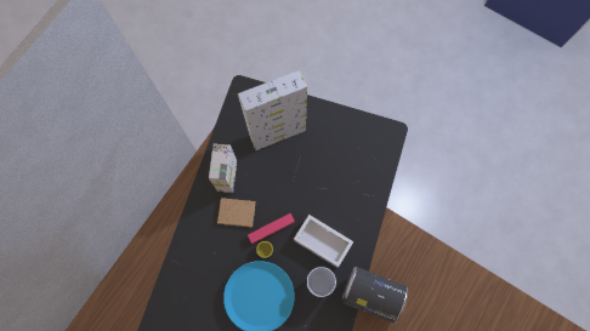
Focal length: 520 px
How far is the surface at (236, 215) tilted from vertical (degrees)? about 90°
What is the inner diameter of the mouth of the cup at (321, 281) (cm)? about 5.2 cm
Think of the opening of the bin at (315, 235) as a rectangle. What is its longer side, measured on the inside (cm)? about 9.1 cm
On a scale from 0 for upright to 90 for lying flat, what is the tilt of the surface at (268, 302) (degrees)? about 90°
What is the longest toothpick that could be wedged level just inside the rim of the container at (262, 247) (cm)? about 2.8 cm
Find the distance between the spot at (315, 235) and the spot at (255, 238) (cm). about 12.0 cm
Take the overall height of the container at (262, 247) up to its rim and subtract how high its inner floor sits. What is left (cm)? about 1.4 cm
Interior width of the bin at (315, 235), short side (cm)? about 4.5 cm
